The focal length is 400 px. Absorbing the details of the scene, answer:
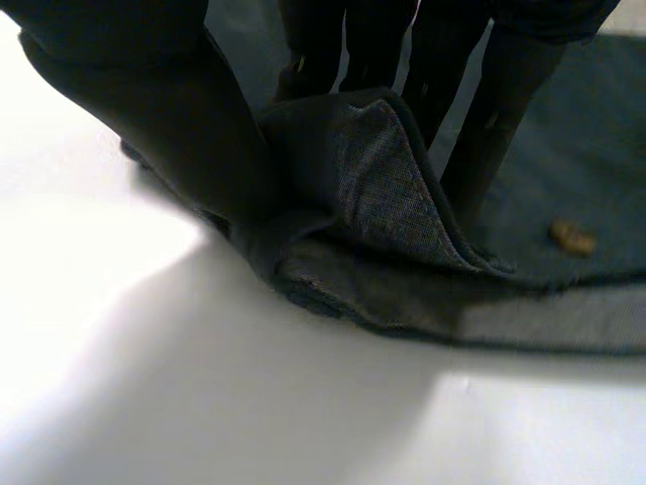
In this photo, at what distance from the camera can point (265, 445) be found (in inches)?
9.01

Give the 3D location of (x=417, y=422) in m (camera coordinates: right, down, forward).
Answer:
(0.059, 0.110, 0.238)

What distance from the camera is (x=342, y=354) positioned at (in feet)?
0.846

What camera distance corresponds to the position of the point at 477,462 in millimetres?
228

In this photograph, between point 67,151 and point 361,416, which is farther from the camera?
point 67,151

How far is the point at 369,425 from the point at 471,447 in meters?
0.061

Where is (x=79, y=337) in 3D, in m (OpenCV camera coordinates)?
(-0.155, 0.064, 0.254)

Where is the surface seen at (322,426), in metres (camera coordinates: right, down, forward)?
(0.002, 0.111, 0.235)

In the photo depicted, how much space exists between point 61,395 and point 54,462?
3.6 centimetres

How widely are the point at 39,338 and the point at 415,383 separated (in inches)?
9.48

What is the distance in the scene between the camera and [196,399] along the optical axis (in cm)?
24.0

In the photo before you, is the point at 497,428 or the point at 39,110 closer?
the point at 497,428

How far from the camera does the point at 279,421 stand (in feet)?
0.772

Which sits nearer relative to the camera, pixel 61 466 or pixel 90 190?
pixel 61 466

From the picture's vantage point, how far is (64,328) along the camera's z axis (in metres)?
0.256

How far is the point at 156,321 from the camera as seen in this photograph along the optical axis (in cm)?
26.2

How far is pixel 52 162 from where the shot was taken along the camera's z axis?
1.061 ft

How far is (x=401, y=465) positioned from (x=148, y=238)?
226 millimetres

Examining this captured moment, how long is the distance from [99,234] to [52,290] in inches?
1.91

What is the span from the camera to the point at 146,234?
0.294m

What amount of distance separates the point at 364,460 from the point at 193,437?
0.328 ft
